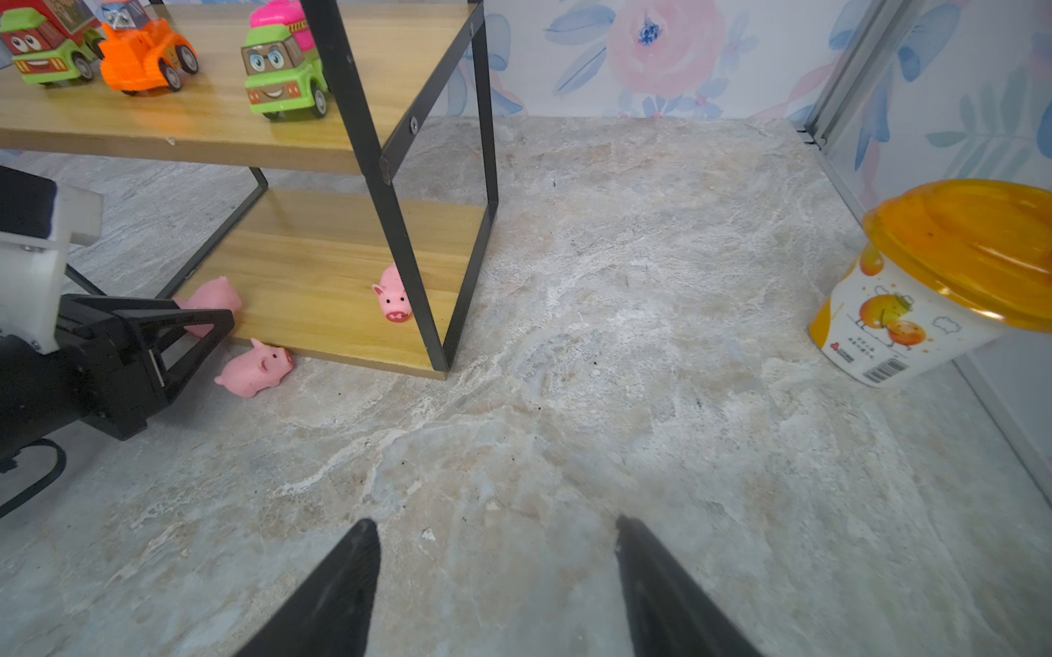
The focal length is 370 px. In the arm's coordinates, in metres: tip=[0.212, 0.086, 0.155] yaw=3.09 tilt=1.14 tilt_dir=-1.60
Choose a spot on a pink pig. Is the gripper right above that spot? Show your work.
Pink pig: at (257, 370)
Where the gripper would land: (508, 595)
Offset right in the image ≈ -0.184 m
Offset up in the image ≈ 0.133 m
Image right, in the arm's axes = (cos(yaw), sin(yaw)) = (cos(3.09), sin(3.09)) = (-0.999, 0.052)
Image up, in the arm's axes = (-sin(yaw), cos(yaw)) = (-0.052, -0.999)
Move = offset right × image right + offset up × image up = -0.184 × (-0.999, 0.052) + 0.133 × (-0.052, -0.999) = (0.177, -0.142) m
Goal = tip + move = (0.212, 0.086) + (0.177, -0.142) = (0.389, -0.056) m
Distance to move = √(0.177² + (-0.142)²) = 0.227 m
Lined up (within 0.02 m)? 0.227 ≥ 0.02, so no
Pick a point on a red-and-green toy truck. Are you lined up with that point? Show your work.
Red-and-green toy truck: at (67, 33)
Where the gripper would land: (508, 595)
Offset right in the image ≈ -0.237 m
Offset up in the image ≈ 0.236 m
Image right, in the arm's axes = (cos(yaw), sin(yaw)) = (cos(3.09), sin(3.09)) = (-0.999, 0.052)
Image up, in the arm's axes = (-sin(yaw), cos(yaw)) = (-0.052, -0.999)
Move = offset right × image right + offset up × image up = -0.237 × (-0.999, 0.052) + 0.236 × (-0.052, -0.999) = (0.224, -0.248) m
Goal = tip + move = (0.212, 0.086) + (0.224, -0.248) = (0.436, -0.162) m
Distance to move = √(0.224² + (-0.248)²) = 0.334 m
Lined up (within 0.02 m)? 0.334 ≥ 0.02, so no
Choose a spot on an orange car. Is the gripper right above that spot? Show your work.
Orange car: at (148, 53)
Where the gripper would land: (508, 595)
Offset right in the image ≈ -0.177 m
Offset up in the image ≈ 0.208 m
Image right, in the arm's axes = (cos(yaw), sin(yaw)) = (cos(3.09), sin(3.09)) = (-0.999, 0.052)
Image up, in the arm's axes = (-sin(yaw), cos(yaw)) = (-0.052, -0.999)
Move = offset right × image right + offset up × image up = -0.177 × (-0.999, 0.052) + 0.208 × (-0.052, -0.999) = (0.166, -0.217) m
Goal = tip + move = (0.212, 0.086) + (0.166, -0.217) = (0.378, -0.131) m
Distance to move = √(0.166² + (-0.217)²) = 0.273 m
Lined up (within 0.02 m)? 0.273 ≥ 0.02, so no
